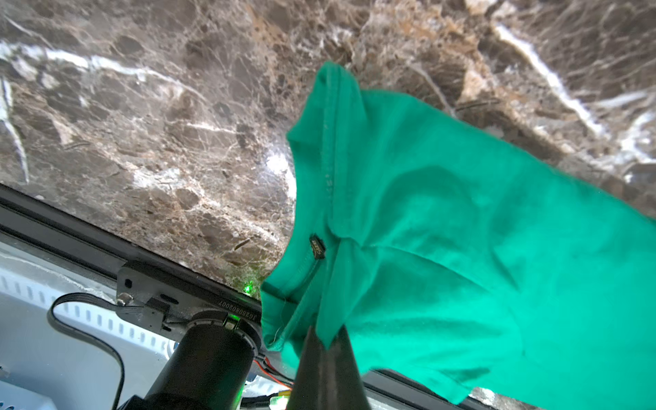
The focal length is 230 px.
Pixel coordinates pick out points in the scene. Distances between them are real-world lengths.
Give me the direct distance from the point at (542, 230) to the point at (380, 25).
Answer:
13.6 cm
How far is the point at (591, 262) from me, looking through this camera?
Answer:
13.5 cm
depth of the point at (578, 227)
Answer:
12.9 cm
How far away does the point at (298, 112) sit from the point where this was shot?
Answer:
13.1 cm
